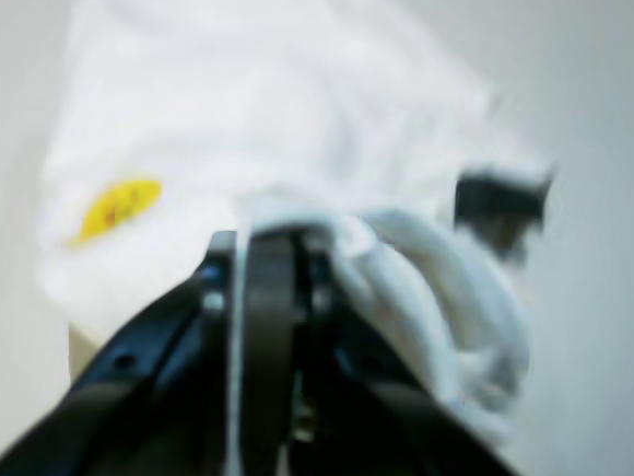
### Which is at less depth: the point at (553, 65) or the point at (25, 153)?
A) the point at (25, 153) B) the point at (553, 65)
A) the point at (25, 153)

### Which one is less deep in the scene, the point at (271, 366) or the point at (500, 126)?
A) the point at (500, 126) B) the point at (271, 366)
B) the point at (271, 366)

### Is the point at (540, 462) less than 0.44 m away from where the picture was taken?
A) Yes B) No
A) Yes

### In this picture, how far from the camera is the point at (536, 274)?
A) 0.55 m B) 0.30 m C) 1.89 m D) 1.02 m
B) 0.30 m

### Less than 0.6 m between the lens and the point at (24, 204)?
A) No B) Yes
B) Yes

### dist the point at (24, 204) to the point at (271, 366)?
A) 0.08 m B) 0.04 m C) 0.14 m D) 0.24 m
D) 0.24 m

